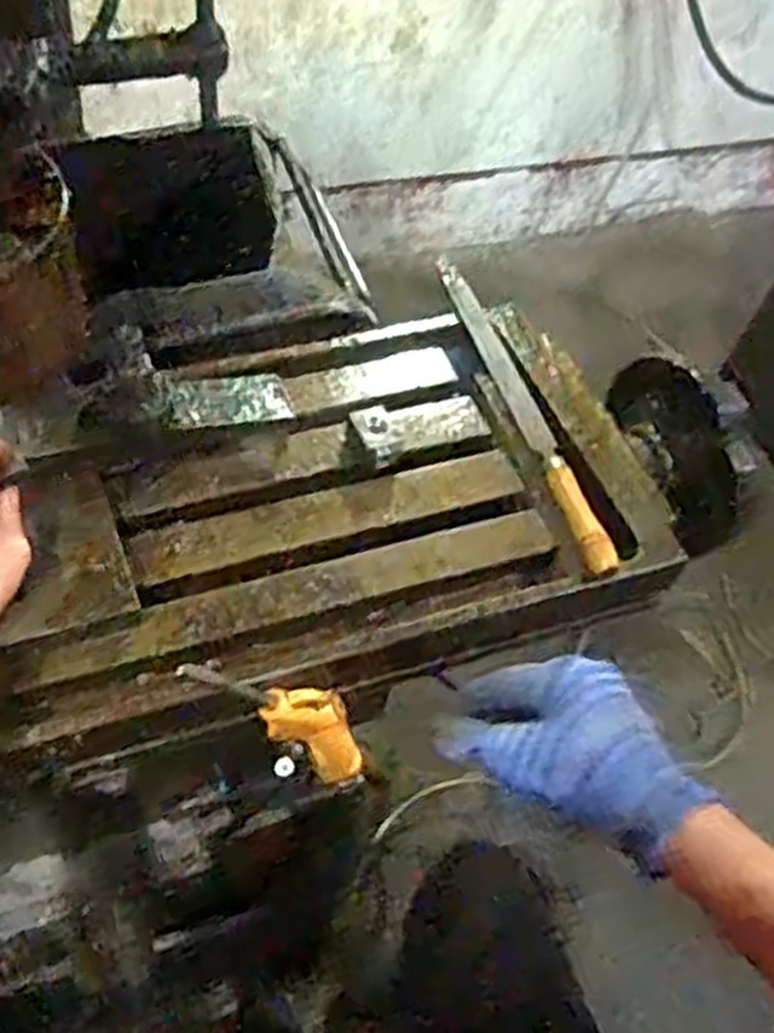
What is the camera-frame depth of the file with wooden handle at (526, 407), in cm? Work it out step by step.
Edges: (451, 265), (609, 575)
Physical span across the view ≈ 23.8 cm
Apparent span = √((609 - 451)² + (575 - 265)²) = 348 px
Focal length ≈ 950 px
Distance from the camera = focal length × physical span / apparent span = 950 × 23.8 / 348 = 65.0 cm
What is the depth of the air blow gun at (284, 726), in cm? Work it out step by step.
Edges: (185, 663), (347, 784)
Physical span across the view ≈ 11.5 cm
Apparent span = √((347 - 185)² + (784 - 663)²) = 202 px
Distance from the camera = focal length × physical span / apparent span = 950 × 11.5 / 202 = 54.1 cm
